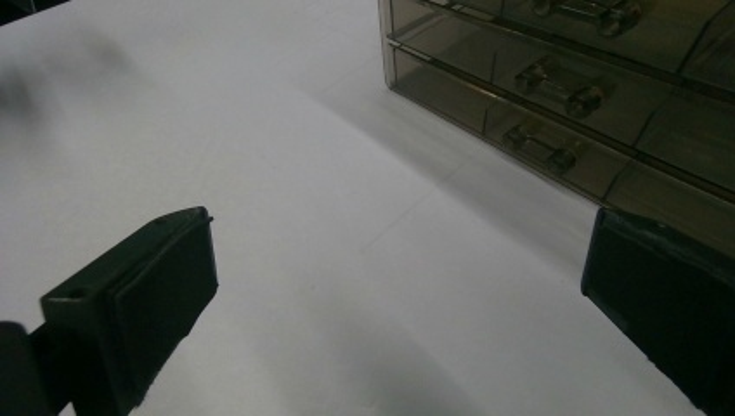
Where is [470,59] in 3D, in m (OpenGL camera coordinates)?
(0.053, 0.076, -0.192)

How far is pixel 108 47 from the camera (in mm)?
355

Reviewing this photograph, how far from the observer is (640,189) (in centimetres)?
16.1

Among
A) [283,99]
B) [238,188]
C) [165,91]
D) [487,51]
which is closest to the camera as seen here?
[487,51]

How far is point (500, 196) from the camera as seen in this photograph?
19.5 cm

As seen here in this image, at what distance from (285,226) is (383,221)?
2.07 inches

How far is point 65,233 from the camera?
0.710ft

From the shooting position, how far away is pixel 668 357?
0.07 meters

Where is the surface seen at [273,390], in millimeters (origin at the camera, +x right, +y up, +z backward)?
(-38, -74, -151)

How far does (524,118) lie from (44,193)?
0.29 m

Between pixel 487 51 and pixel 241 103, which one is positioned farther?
pixel 241 103

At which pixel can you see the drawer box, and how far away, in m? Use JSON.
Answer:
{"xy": [562, 78], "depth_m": 0.160}

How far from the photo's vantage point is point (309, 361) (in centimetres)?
15.6

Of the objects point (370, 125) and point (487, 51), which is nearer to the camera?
point (487, 51)

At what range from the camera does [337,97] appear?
266 millimetres

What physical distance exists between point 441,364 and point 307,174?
0.420 ft

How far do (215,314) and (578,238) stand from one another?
6.76 inches

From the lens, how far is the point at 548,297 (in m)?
0.16
